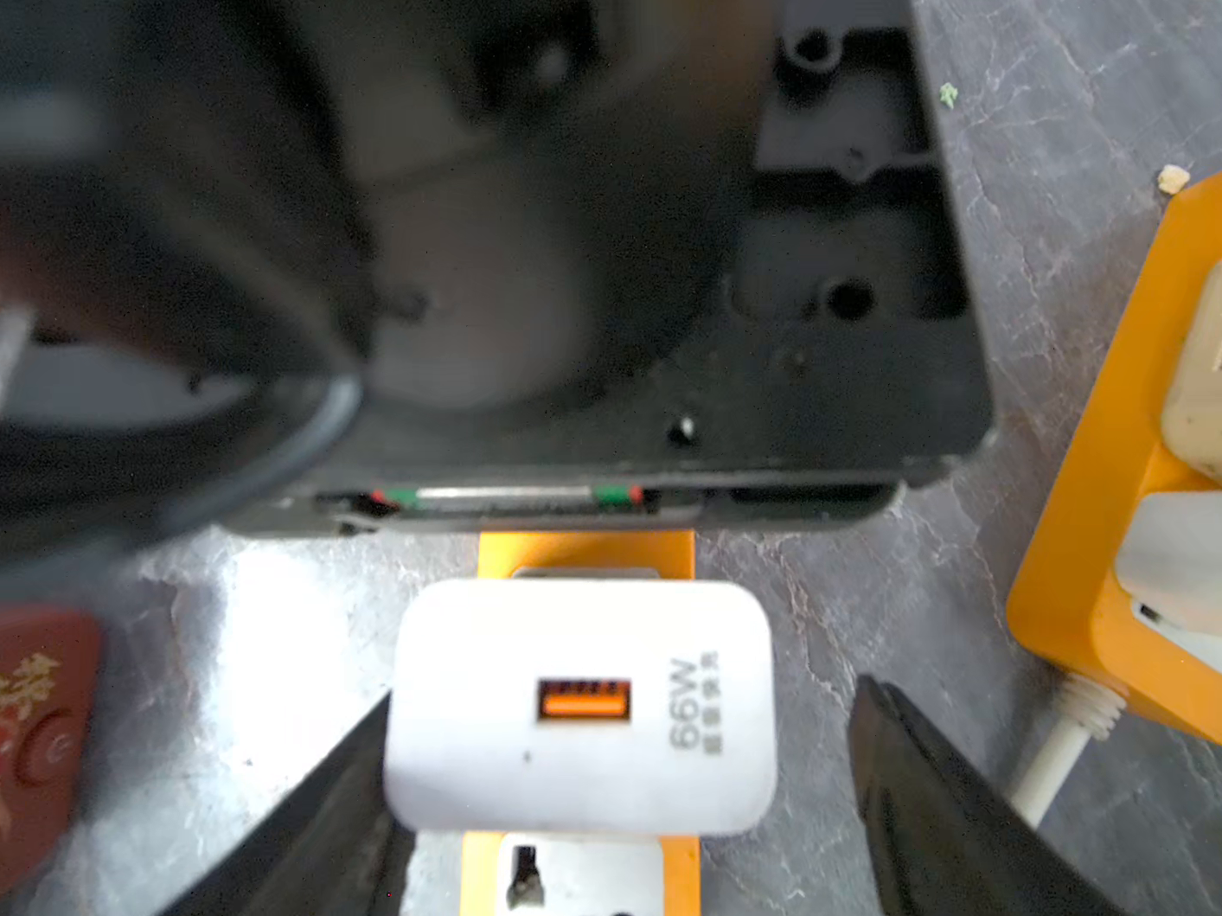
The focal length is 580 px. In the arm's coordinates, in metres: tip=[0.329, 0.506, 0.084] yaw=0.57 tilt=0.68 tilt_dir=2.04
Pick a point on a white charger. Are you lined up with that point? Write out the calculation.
White charger: at (579, 711)
Going straight down, the gripper lands at: (638, 728)
Offset right in the picture ≈ -0.010 m
Offset up in the picture ≈ 0.007 m
Picture right, in the arm's axes = (cos(yaw), sin(yaw)) = (cos(0.57), sin(0.57)) = (0.842, 0.540)
Picture up, in the arm's axes = (-sin(yaw), cos(yaw)) = (-0.540, 0.842)
Move = offset right * picture right + offset up * picture up = -0.010 * (0.842, 0.540) + 0.007 * (-0.540, 0.842) = (-0.012, 0.000) m
Goal = tip + move = (0.329, 0.506) + (-0.012, 0.000) = (0.317, 0.506) m
Length of the move = sqrt((-0.012)^2 + 0.000^2) = 0.012 m
Lined up (within 0.02 m)? 0.012 < 0.02, so yes
